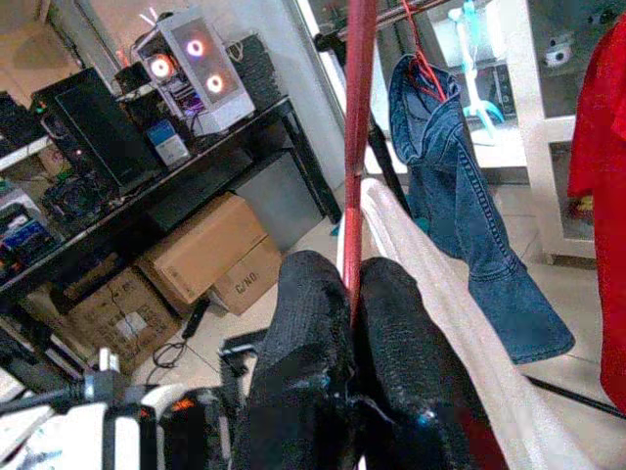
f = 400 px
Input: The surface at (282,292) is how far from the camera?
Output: 0.08 meters.
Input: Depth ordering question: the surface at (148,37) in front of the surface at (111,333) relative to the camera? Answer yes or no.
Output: Yes.
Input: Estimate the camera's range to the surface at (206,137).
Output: 1.51 meters.
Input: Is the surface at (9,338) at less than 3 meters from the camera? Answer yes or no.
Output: Yes.
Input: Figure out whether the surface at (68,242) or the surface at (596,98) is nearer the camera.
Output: The surface at (596,98).
